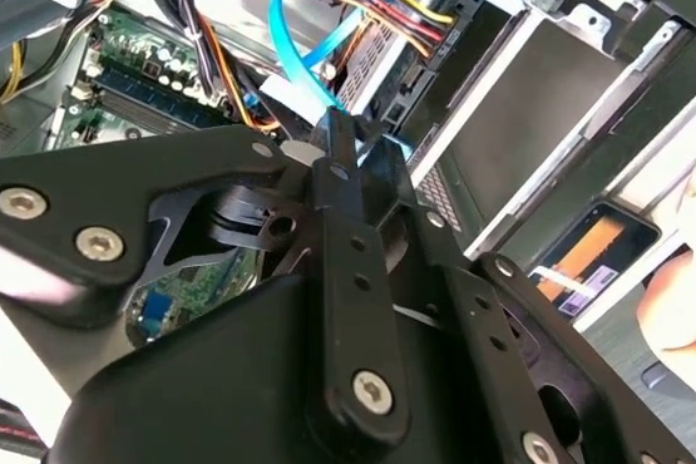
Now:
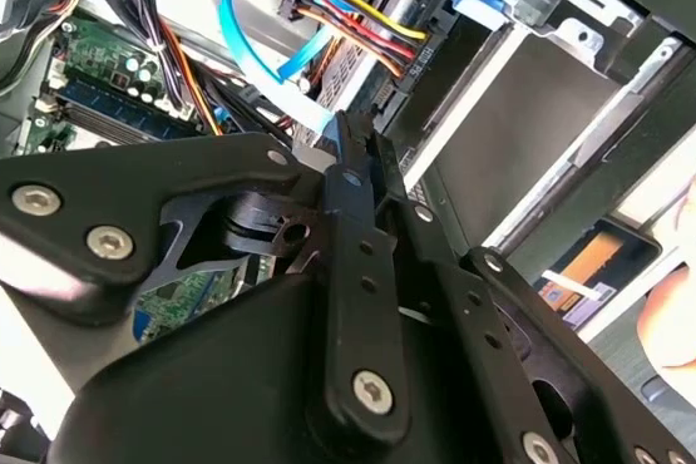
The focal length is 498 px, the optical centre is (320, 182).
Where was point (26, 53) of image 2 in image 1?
[63, 44]
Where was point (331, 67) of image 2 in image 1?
[356, 54]
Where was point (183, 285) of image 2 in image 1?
[204, 268]
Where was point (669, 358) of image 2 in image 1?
[668, 340]
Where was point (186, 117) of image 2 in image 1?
[214, 103]
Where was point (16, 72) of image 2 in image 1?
[53, 62]
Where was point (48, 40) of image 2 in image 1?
[84, 32]
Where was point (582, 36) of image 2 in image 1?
[592, 21]
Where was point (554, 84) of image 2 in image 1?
[563, 69]
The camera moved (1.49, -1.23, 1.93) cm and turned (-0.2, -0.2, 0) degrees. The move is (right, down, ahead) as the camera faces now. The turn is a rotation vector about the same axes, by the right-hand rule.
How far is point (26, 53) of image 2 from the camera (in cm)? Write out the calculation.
Match in image 1: (63, 44)
Lens distortion: small
Without the rotation = (63, 44) rotated by (0.2, 0.2, 0) degrees = (65, 42)
Shift in x = 65 - 26 = 39 px
Pixels from centre = 65 - 320 = -255 px
Depth = (focal length * move right - pixels from centre * move ahead) / shift = (498 * 1.49 - (-255) * 1.93) / 39 = (742.02 - (-492.15)) / 39 = 1234.17 / 39 = 31.6 cm
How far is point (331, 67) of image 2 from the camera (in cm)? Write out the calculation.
Match in image 1: (356, 54)
Lens distortion: small
Without the rotation = (356, 54) rotated by (0.2, 0.2, 0) degrees = (358, 52)
Shift in x = 358 - 331 = 27 px
Pixels from centre = 358 - 320 = 38 px
Depth = (focal length * move right - pixels from centre * move ahead) / shift = (498 * 1.49 - 38 * 1.93) / 27 = (742.02 - 73.34) / 27 = 668.68 / 27 = 24.8 cm
